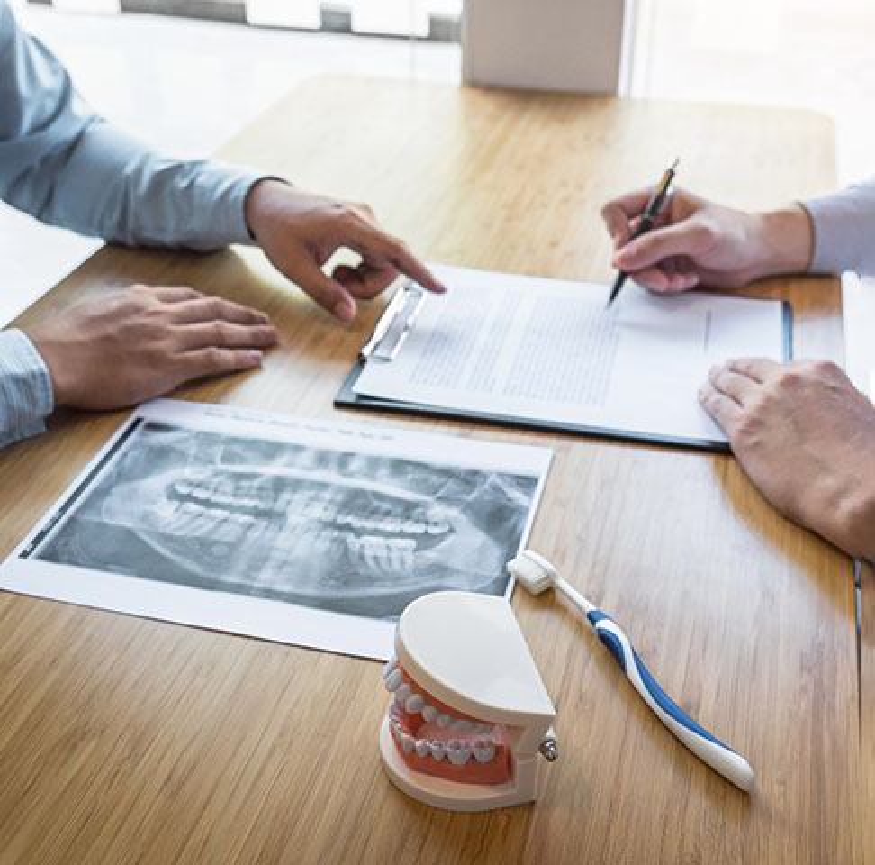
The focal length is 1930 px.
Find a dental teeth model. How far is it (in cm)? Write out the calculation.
Pixel: (465, 705)
Opposite edges: (449, 591), (479, 810)
Span in the image = sqrt((479 - 449)^2 + (810 - 591)^2) = 221 px
True span: about 10.8 cm
Depth = focal length * true span / span in the image = 1930 * 10.8 / 221 = 94.3 cm
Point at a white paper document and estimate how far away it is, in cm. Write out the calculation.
Pixel: (573, 354)
Opposite edges: (371, 361), (782, 354)
Span in the image = sqrt((782 - 371)^2 + (361 - 354)^2) = 411 px
True span: about 26.8 cm
Depth = focal length * true span / span in the image = 1930 * 26.8 / 411 = 125.8 cm
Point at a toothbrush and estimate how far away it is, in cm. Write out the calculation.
Pixel: (636, 671)
Opposite edges: (521, 554), (749, 788)
Span in the image = sqrt((749 - 521)^2 + (788 - 554)^2) = 327 px
True span: about 16.9 cm
Depth = focal length * true span / span in the image = 1930 * 16.9 / 327 = 99.7 cm
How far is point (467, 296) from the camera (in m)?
1.32
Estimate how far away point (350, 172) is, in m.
1.52
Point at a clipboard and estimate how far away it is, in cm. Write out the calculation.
Pixel: (405, 323)
Opposite edges: (355, 363), (791, 359)
Span in the image = sqrt((791 - 355)^2 + (363 - 359)^2) = 436 px
True span: about 28.9 cm
Depth = focal length * true span / span in the image = 1930 * 28.9 / 436 = 127.9 cm
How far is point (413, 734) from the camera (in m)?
0.96
